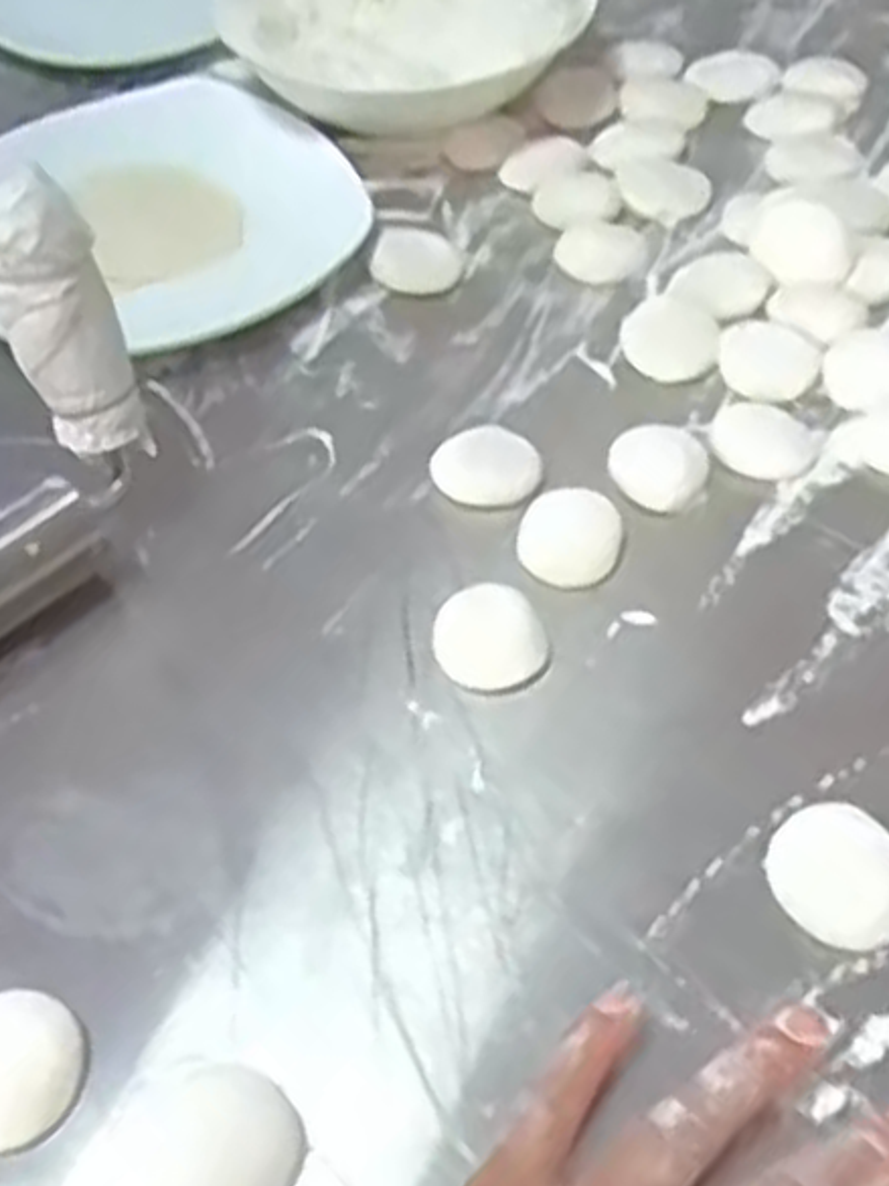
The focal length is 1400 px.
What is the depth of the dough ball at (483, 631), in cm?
46.0
